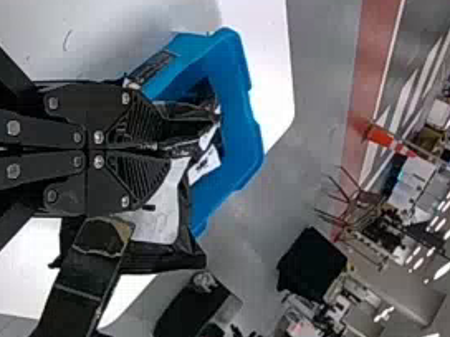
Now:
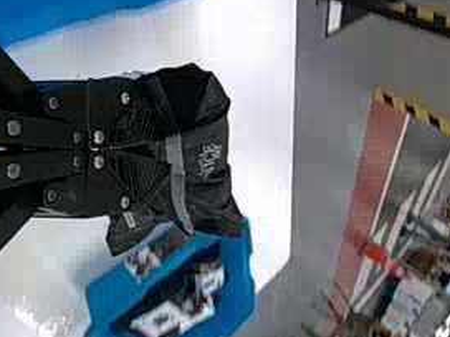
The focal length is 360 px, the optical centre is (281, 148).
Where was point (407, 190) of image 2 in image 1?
[408, 72]
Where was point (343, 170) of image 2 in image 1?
[341, 52]
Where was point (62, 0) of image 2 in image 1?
out of view
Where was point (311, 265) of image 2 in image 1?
[318, 153]
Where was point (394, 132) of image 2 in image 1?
[393, 1]
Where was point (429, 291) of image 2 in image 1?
[432, 168]
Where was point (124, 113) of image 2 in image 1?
moved
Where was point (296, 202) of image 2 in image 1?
[296, 89]
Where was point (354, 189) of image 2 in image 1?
[354, 72]
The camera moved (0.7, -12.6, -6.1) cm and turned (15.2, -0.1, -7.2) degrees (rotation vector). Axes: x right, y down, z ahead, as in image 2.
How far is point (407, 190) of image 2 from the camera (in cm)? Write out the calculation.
Same point in image 1: (408, 72)
Lens distortion: small
Corrected for the turn = (408, 72) rotated by (-15.2, 0.1, 7.2) degrees = (409, 185)
Disparity in y = 185 - 190 = -5 px, too small to triangulate
Depth by eye ~ 533.2 cm
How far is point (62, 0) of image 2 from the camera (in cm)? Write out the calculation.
Same point in image 1: out of view, so can't triangulate
Depth by eye ~ 22.1 cm
